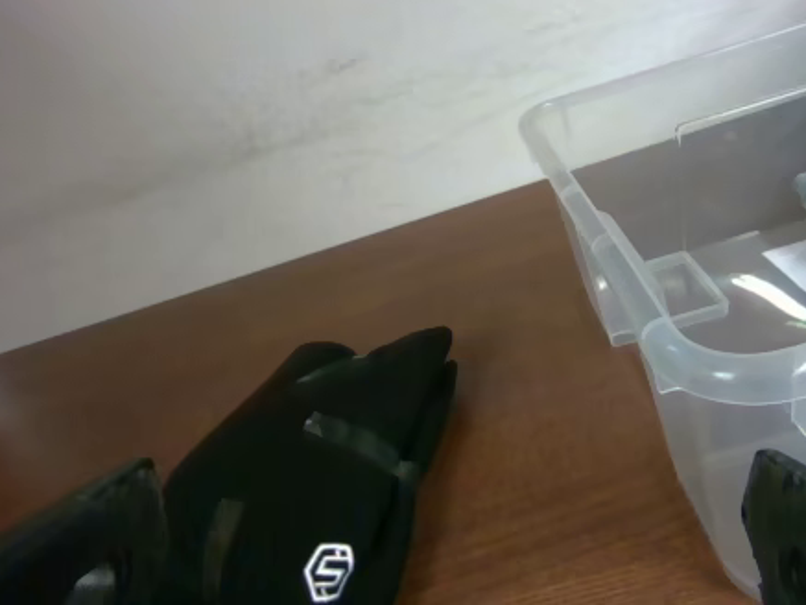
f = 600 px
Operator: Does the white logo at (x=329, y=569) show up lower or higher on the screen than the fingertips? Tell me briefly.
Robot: The white logo at (x=329, y=569) is lower in the shot.
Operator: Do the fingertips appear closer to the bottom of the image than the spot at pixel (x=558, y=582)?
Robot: No.
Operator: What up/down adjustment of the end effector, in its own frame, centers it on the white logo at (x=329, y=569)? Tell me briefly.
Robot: Move the gripper 0.145 meters down.
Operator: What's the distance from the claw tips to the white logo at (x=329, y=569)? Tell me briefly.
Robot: 0.182 meters.
